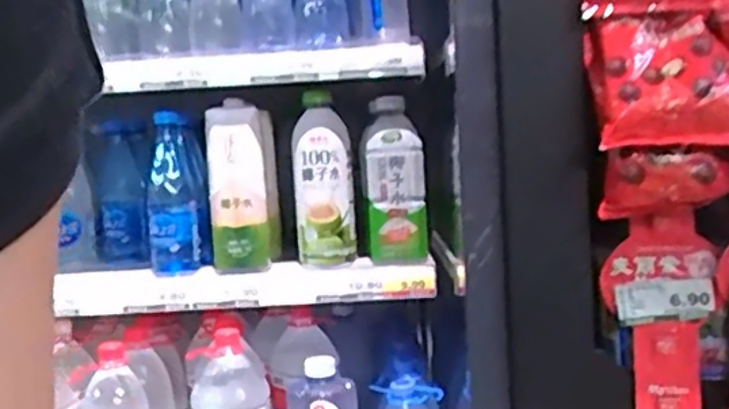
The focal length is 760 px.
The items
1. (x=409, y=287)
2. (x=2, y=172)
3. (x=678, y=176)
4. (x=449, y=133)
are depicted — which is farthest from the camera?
(x=449, y=133)

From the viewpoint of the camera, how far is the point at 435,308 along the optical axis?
57.58 inches

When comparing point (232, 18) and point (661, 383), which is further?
point (232, 18)

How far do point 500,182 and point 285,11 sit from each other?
0.506 meters

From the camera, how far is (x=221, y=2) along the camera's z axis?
110.8 centimetres

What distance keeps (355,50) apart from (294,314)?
0.420 meters

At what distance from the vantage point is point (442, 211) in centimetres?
122.1

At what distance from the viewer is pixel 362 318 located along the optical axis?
1.306 metres

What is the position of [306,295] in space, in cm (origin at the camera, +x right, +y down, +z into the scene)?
(-8.0, 12.7, 105.8)

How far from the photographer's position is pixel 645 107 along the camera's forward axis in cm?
76.5

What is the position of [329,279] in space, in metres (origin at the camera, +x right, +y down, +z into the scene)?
(-0.049, 0.106, 1.082)

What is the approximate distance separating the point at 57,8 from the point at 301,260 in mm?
932

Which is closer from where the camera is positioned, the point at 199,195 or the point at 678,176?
the point at 678,176

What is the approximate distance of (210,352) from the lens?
100.4 cm

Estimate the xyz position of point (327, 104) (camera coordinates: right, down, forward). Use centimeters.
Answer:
(-5.5, -14.8, 113.7)

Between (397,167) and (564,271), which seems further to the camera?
(397,167)

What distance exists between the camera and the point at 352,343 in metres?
1.312

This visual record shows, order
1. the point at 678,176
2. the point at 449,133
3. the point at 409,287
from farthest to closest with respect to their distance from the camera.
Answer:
1. the point at 449,133
2. the point at 409,287
3. the point at 678,176

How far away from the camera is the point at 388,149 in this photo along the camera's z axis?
3.606 feet

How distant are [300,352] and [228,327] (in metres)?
0.183

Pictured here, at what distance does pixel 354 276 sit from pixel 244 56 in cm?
34.6

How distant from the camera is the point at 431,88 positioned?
1174 mm

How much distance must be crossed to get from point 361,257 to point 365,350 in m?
0.242
